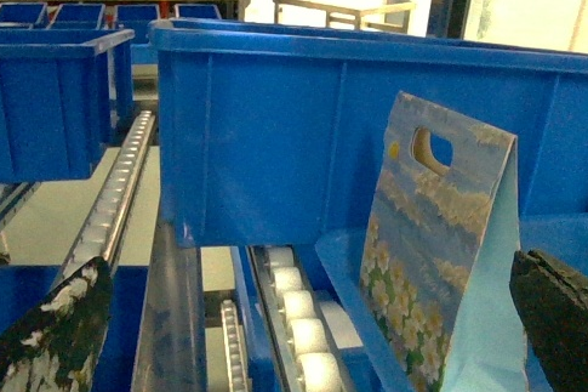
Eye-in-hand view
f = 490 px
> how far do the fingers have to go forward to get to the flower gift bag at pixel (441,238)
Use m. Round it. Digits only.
0.12
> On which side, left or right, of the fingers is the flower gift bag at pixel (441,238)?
right
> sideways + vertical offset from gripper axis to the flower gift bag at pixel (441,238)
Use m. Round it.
right: 0.08; down: 0.09
